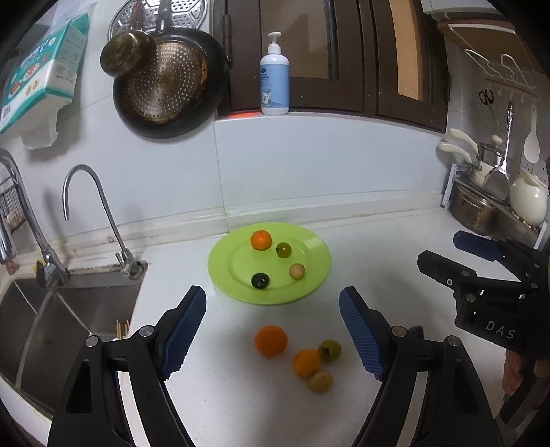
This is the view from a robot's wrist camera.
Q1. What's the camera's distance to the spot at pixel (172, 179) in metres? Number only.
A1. 0.395

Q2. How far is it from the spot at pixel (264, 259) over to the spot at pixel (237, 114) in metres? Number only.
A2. 0.303

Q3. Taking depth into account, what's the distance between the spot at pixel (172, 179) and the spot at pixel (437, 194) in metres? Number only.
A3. 0.790

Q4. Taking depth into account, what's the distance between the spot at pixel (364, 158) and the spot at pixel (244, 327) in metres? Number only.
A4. 0.446

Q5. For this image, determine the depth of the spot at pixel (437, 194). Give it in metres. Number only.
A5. 0.554

